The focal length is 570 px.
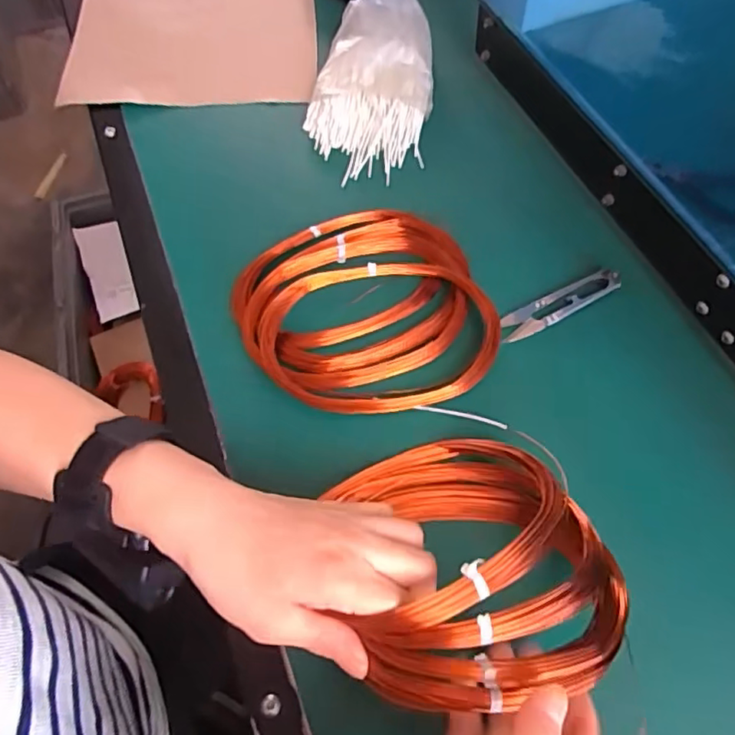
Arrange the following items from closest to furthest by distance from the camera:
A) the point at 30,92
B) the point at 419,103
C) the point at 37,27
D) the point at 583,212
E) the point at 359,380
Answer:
1. the point at 359,380
2. the point at 583,212
3. the point at 419,103
4. the point at 30,92
5. the point at 37,27

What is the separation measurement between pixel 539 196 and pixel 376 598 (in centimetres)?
35.4

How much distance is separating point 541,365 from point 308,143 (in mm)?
292

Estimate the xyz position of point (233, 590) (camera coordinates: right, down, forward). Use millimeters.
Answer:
(-61, 102, 262)

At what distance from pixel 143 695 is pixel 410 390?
0.922 ft

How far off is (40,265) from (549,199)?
155.5 cm

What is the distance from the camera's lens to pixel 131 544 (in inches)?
12.31

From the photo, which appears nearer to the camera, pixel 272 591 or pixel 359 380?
pixel 272 591

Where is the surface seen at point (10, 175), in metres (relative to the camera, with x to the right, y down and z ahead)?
(-1.045, -0.562, 1.680)

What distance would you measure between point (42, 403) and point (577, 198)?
406 millimetres

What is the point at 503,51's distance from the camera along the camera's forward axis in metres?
0.52

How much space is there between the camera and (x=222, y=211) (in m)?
0.50

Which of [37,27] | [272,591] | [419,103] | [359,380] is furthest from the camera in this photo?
[37,27]

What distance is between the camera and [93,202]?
119.5 cm

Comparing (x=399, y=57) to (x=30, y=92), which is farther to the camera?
(x=30, y=92)

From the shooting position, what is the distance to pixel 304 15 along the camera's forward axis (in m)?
0.63

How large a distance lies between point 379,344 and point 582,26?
42.9cm

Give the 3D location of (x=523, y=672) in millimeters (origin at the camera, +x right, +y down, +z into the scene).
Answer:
(71, 139, 261)

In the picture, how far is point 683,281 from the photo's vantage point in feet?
1.33

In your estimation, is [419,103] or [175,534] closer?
[175,534]

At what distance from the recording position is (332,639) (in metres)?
0.27

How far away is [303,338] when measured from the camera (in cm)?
41.4

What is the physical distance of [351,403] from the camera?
0.38 meters
